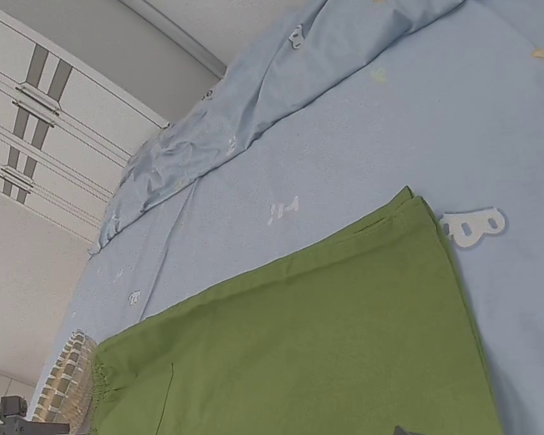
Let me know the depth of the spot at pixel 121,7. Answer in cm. 136.6 centimeters
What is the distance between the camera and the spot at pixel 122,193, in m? 1.041 meters
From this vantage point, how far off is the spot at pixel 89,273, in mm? 1144 millimeters
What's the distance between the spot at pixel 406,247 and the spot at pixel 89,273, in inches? 48.3 inches
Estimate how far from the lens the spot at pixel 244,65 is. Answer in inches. 28.9 inches
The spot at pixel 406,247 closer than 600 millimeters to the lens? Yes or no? Yes
